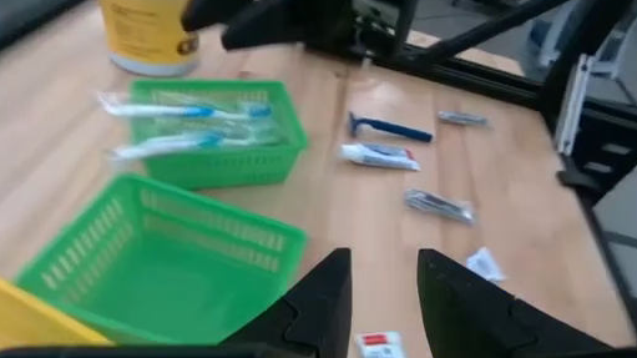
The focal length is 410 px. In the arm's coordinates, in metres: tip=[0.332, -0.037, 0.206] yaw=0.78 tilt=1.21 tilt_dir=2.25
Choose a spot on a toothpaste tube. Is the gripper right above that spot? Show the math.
Toothpaste tube: pixel (380, 156)
Going straight down, the gripper lands: below the picture
Error right in the picture ~ 0.070 m
Error up in the picture ~ 0.314 m
Picture right, in the arm's axes = (cos(yaw), sin(yaw)) = (cos(0.78), sin(0.78)) = (0.711, 0.703)
Picture up, in the arm's axes = (-sin(yaw), cos(yaw)) = (-0.703, 0.711)
Move = error right * picture right + error up * picture up = 0.070 * (0.711, 0.703) + 0.314 * (-0.703, 0.711) = (-0.171, 0.272) m
Goal = tip + move = (0.332, -0.037) + (-0.171, 0.272) = (0.161, 0.235) m
Distance to move = sqrt((-0.171)**2 + 0.272**2) = 0.321 m
Lined up (within 0.02 m)? 0.321 >= 0.02, so no
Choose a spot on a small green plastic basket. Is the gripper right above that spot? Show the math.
Small green plastic basket: pixel (167, 265)
Going straight down, the gripper lands: below the picture
Error right in the picture ~ -0.110 m
Error up in the picture ~ 0.138 m
Picture right, in the arm's axes = (cos(yaw), sin(yaw)) = (cos(0.78), sin(0.78)) = (0.711, 0.703)
Picture up, in the arm's axes = (-sin(yaw), cos(yaw)) = (-0.703, 0.711)
Move = error right * picture right + error up * picture up = -0.110 * (0.711, 0.703) + 0.138 * (-0.703, 0.711) = (-0.175, 0.021) m
Goal = tip + move = (0.332, -0.037) + (-0.175, 0.021) = (0.157, -0.016) m
Distance to move = sqrt((-0.175)**2 + 0.021**2) = 0.176 m
Lined up (within 0.02 m)? 0.176 >= 0.02, so no
